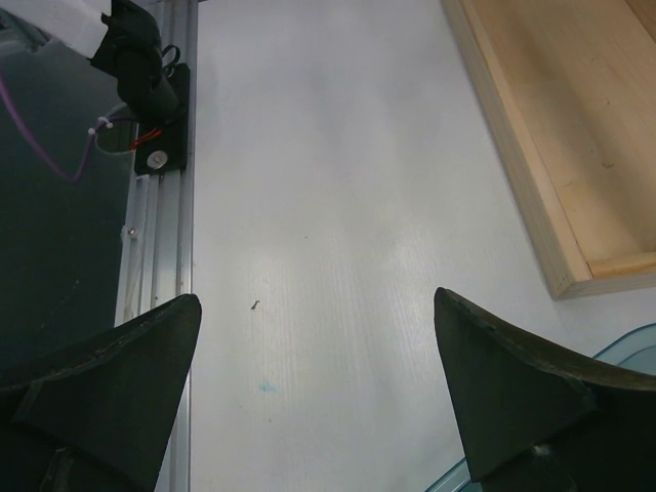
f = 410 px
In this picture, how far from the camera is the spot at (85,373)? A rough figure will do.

8 centimetres

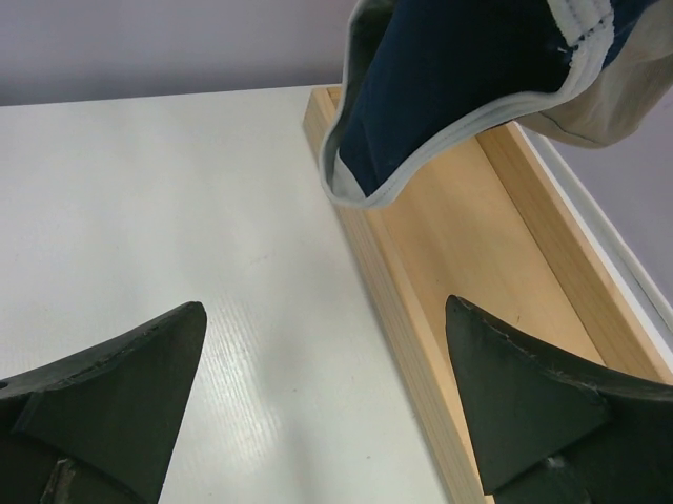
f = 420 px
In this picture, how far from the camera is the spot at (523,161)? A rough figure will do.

48 centimetres

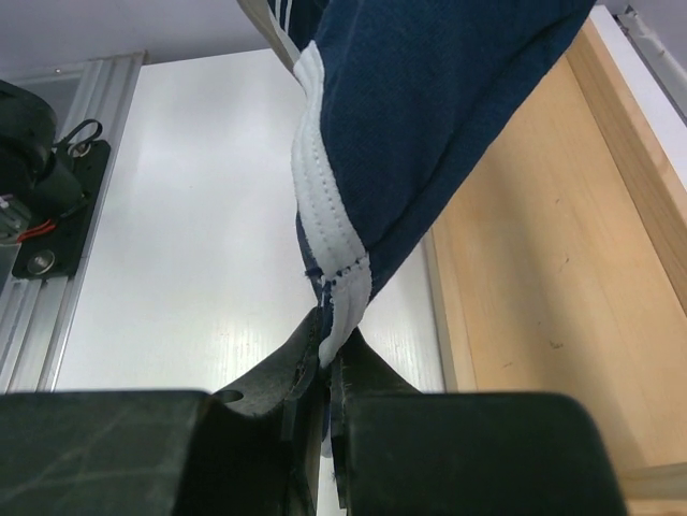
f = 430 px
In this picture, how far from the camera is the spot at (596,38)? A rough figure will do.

50 centimetres

